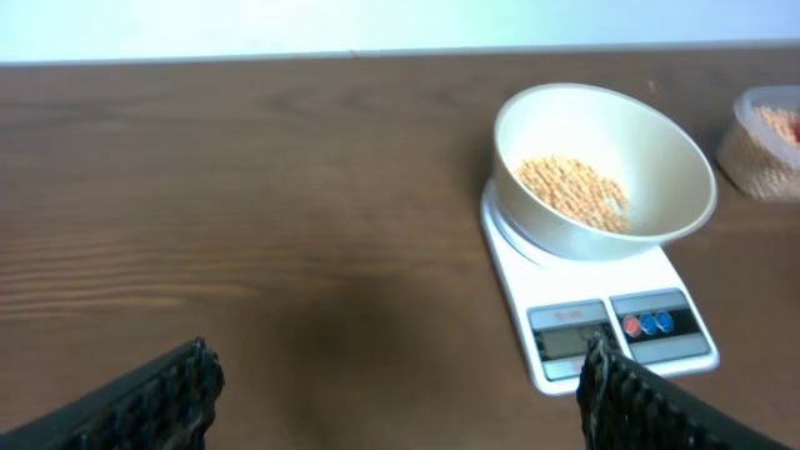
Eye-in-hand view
Prompt: Should the end effector go left or right so it's aligned with the scale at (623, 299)?
Response: right

Prompt: how far sideways is the bowl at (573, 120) from the tool tip
Give it in centimetres. Count right as positive.
Response: 15.6

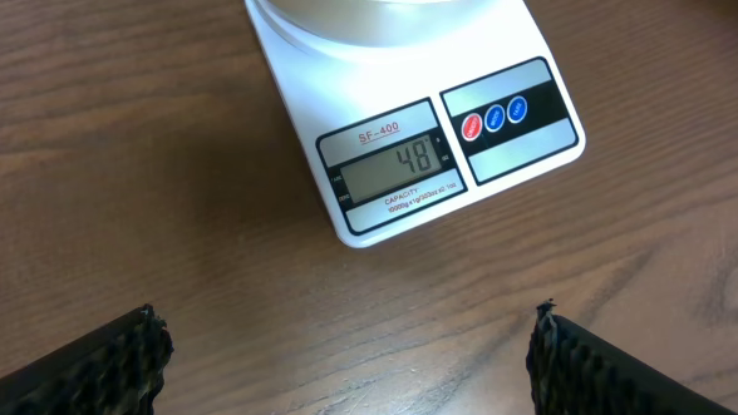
Prompt: Should the end effector go left or right so it's aligned with the display?
Response: right

Prompt: how far sideways is the scale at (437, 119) from the tool tip
Give it in centimetres. Count right as positive.
Response: 4.6

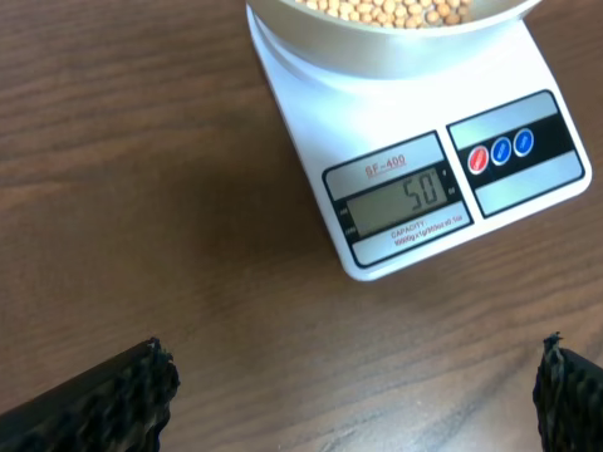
Prompt: Should the end effector go left or right so it's aligned with the display?
Response: right

Prompt: how far sideways is the scale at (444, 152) from the tool tip
Give it in centimetres. Use signs: + is right.
Response: 4.6

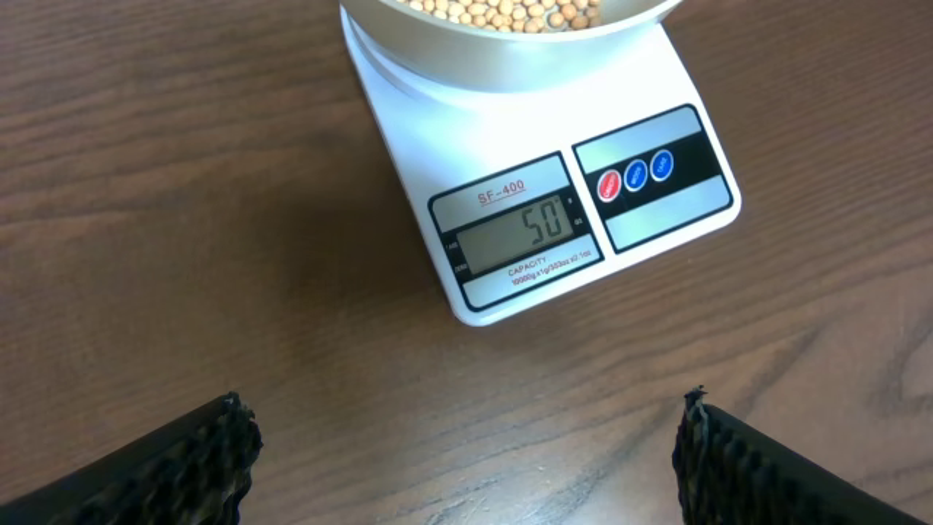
Prompt: Should the end effector go left or right so it's aligned with the display?
Response: right

Prompt: how far sideways is the scale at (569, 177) from the tool tip
Give it in centimetres. Count right as positive.
Response: 4.6

